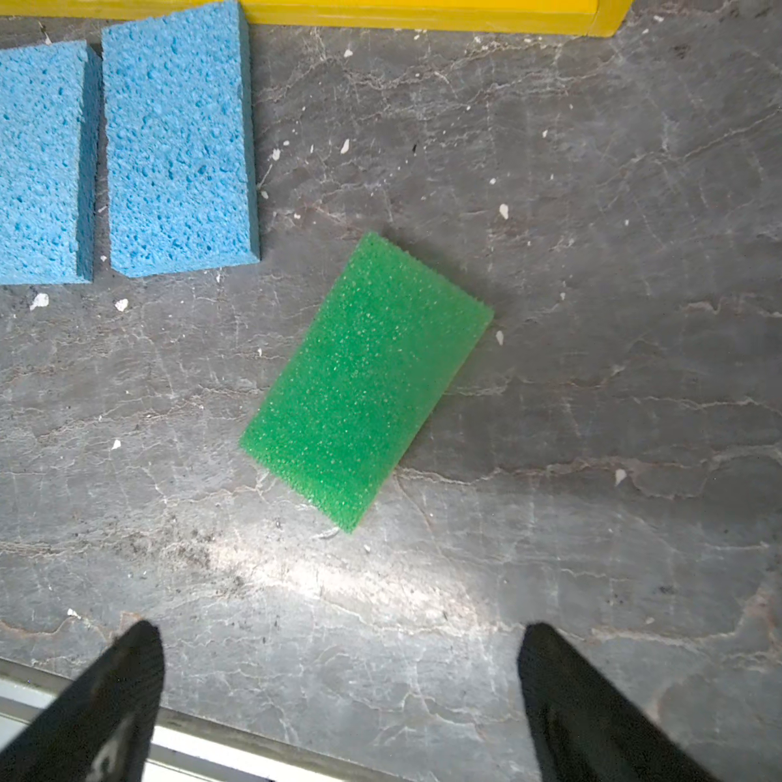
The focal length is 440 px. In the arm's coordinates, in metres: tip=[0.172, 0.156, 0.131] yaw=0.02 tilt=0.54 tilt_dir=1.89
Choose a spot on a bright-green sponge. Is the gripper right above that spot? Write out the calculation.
Bright-green sponge: pixel (368, 379)
Spot straight below the gripper: (383, 513)
Error right in the picture: about -0.005 m
Error up in the picture: about 0.060 m
Picture right, in the arm's axes = (cos(yaw), sin(yaw)) = (cos(0.02), sin(0.02)) = (1.000, 0.020)
Picture up, in the arm's axes = (-sin(yaw), cos(yaw)) = (-0.020, 1.000)
Move = error right * picture right + error up * picture up = -0.005 * (1.000, 0.020) + 0.060 * (-0.020, 1.000) = (-0.006, 0.060) m
Target = tip + move = (0.172, 0.156) + (-0.006, 0.060) = (0.166, 0.216) m
Distance to move = sqrt((-0.006)^2 + 0.060^2) = 0.060 m
Lined up (within 0.02 m)? 0.060 >= 0.02, so no
